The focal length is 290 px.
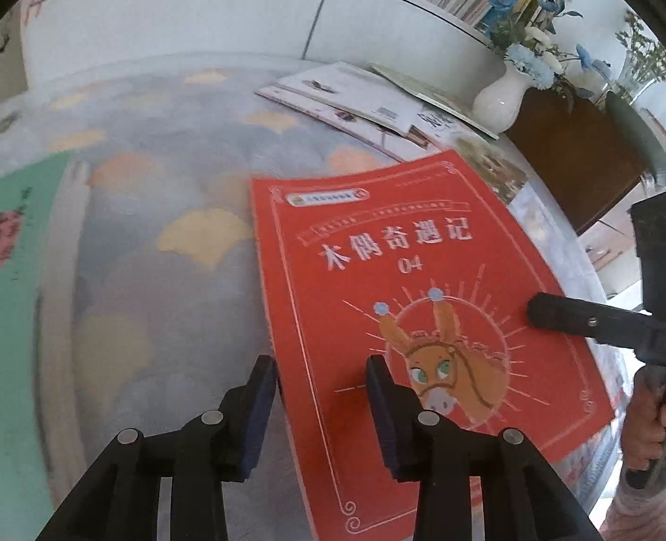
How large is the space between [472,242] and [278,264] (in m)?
0.118

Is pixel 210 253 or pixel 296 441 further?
pixel 210 253

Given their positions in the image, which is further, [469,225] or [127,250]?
[469,225]

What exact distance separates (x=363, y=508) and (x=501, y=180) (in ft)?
1.253

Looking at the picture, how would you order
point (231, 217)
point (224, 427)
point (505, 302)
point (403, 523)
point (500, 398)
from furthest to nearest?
point (231, 217) → point (505, 302) → point (500, 398) → point (403, 523) → point (224, 427)

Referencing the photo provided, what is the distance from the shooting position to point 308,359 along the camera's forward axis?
0.411 feet

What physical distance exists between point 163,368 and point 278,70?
392mm

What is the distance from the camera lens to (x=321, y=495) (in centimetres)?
9.5

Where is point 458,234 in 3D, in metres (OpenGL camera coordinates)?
(0.079, 0.023, -0.169)

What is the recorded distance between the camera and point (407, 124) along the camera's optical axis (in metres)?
0.302

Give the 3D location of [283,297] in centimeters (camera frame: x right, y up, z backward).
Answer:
(-2.4, -1.3, -14.0)

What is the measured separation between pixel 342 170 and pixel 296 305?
5.36 inches

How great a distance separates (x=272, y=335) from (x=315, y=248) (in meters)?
0.055

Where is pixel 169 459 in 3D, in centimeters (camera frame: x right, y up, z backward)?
(-4.5, -5.2, -5.8)

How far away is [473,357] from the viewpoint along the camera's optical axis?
5.23 inches

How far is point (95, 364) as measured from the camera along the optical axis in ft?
0.327

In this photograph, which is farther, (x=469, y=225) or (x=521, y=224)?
(x=521, y=224)

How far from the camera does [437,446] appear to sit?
0.206 ft

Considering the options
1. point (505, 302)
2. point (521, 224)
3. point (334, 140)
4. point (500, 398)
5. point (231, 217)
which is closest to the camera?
point (500, 398)

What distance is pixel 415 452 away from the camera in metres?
0.066

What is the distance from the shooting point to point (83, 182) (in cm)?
14.3

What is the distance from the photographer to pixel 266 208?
0.172m

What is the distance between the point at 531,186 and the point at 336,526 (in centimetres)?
53.0
